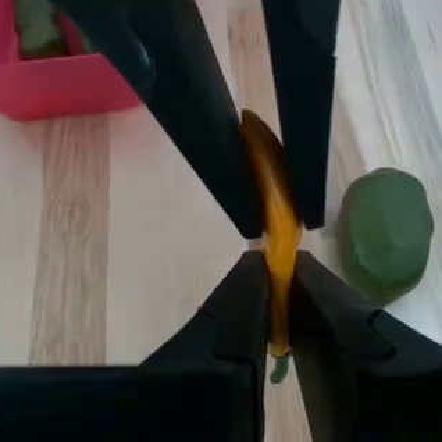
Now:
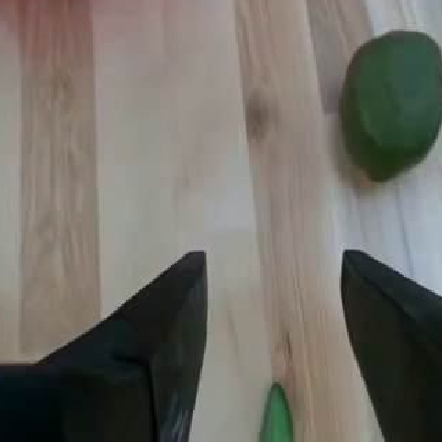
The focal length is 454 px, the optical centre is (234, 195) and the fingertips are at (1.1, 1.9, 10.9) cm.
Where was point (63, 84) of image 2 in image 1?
[79, 203]
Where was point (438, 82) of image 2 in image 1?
[424, 222]
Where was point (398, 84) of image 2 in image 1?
[388, 221]
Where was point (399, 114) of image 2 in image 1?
[390, 249]
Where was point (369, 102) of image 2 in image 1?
[362, 236]
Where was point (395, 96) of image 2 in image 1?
[385, 232]
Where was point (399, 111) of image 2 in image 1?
[390, 246]
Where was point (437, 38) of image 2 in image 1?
[422, 177]
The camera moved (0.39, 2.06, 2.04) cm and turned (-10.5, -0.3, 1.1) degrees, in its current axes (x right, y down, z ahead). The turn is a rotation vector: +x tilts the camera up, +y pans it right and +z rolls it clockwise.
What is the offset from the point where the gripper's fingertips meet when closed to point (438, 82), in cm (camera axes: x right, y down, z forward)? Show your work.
In image 1: (424, 222)
Lens distortion: small
Corrected for the turn = (424, 222) rotated by (10.5, 0.3, -1.1) degrees = (428, 135)
Parallax in y = 135 - 82 = 53 px
Pixels from centre = 135 - 195 = -60 px
Depth = (focal length · move down - pixels from centre · move ahead) / parallax = (454 · 2.06 - (-60) · 2.04) / 53 = (935.24 - (-122.4)) / 53 = 1057.64 / 53 = 20.0 cm
Right of the camera = (x - centre x) · depth / focal length = (438 - 234) · 20.0 / 454 = 9.0 cm
Down from the camera = (y - centre y) · depth / focal length = (82 - 195) · 20.0 / 454 = -5.0 cm
Offset = (right, down, depth) - fingertips = (9.0, -5.0, 20.0) - (1.1, 1.9, 10.9) = (7.9, -6.9, 9.1) cm
Between the fingers? no
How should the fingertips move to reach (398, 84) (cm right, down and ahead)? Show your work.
In image 1: (388, 221)
Lens distortion: small
Corrected for the turn = (388, 221) rotated by (10.5, 0.3, -1.1) degrees = (391, 134)
Parallax in y = 134 - 84 = 50 px
Pixels from centre = 134 - 195 = -61 px
Depth = (focal length · move down - pixels from centre · move ahead) / parallax = (454 · 2.06 - (-61) · 2.04) / 50 = (935.24 - (-124.44)) / 50 = 1059.68 / 50 = 21.2 cm
Right of the camera = (x - centre x) · depth / focal length = (398 - 234) · 21.2 / 454 = 7.7 cm
Down from the camera = (y - centre y) · depth / focal length = (84 - 195) · 21.2 / 454 = -5.2 cm
Offset = (right, down, depth) - fingertips = (7.7, -5.2, 21.2) - (1.1, 1.9, 10.9) = (6.6, -7.1, 10.3) cm
Between the fingers? no
